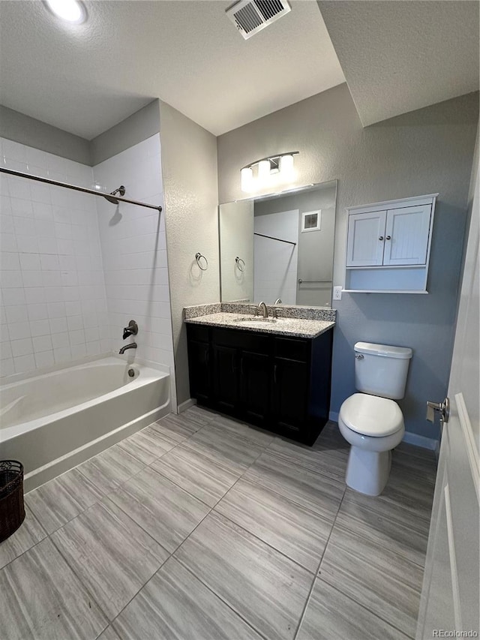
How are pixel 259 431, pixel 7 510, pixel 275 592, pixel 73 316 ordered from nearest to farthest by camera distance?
1. pixel 275 592
2. pixel 7 510
3. pixel 259 431
4. pixel 73 316

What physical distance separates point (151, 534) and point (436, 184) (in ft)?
8.64

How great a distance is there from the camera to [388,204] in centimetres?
166

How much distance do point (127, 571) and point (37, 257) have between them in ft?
8.02

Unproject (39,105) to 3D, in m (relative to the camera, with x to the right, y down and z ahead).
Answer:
(-1.62, -1.73, 2.03)

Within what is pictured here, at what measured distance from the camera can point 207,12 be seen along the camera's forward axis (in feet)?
4.34

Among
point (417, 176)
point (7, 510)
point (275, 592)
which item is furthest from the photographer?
point (417, 176)

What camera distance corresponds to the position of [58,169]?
7.82 feet

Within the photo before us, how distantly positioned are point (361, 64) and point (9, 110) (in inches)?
104

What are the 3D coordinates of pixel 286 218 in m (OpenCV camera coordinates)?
(0.42, -0.92, 2.27)

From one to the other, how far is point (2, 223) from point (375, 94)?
2867mm

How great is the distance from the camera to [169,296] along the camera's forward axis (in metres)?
2.21

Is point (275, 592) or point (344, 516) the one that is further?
point (344, 516)

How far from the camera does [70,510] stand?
1413 millimetres

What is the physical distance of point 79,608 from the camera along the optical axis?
0.99 m

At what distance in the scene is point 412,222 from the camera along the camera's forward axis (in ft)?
5.29

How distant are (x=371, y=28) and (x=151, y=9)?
112 cm

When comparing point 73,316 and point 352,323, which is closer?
point 352,323

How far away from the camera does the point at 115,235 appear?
2.54 metres

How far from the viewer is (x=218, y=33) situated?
1445 mm

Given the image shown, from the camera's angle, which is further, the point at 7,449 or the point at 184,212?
the point at 184,212

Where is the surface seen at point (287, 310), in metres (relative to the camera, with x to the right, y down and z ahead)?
(0.44, -0.09, 2.33)

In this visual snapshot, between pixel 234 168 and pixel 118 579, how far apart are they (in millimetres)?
2996
